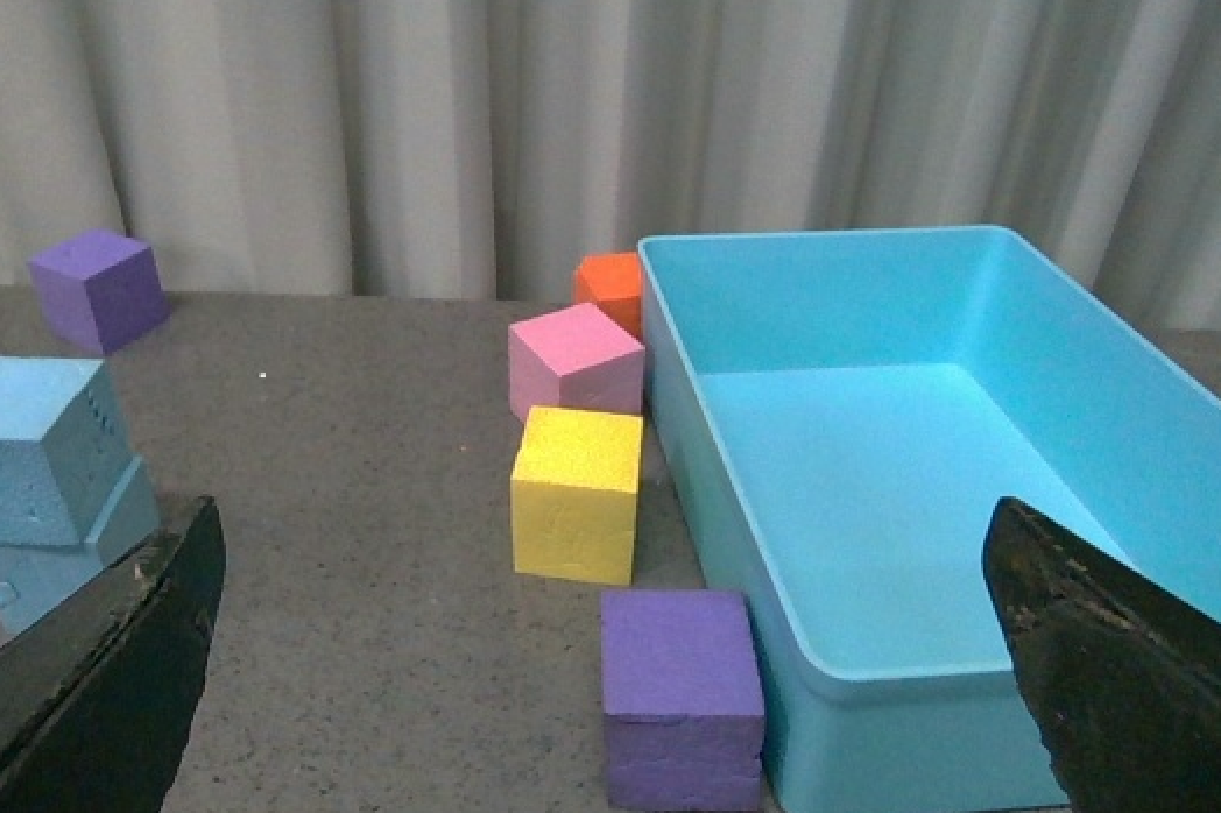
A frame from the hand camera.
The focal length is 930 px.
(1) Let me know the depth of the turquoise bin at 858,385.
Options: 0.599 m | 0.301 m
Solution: 0.599 m
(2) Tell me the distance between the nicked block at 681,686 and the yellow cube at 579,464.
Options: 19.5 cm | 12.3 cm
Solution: 12.3 cm
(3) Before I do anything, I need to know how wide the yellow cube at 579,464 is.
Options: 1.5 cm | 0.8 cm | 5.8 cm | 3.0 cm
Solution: 5.8 cm
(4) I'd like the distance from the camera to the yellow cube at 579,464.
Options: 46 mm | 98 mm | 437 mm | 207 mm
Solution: 437 mm
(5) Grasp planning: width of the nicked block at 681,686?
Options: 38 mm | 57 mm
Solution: 57 mm
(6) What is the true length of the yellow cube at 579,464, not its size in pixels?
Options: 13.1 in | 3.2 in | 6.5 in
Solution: 3.2 in
